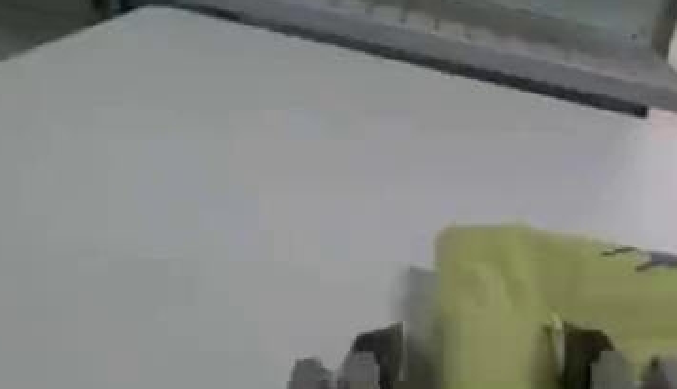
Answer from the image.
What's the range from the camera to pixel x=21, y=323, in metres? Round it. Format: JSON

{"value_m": 0.22}

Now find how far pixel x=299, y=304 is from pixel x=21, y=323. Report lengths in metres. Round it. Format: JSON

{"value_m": 0.09}

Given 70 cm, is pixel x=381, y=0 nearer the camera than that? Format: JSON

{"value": false}

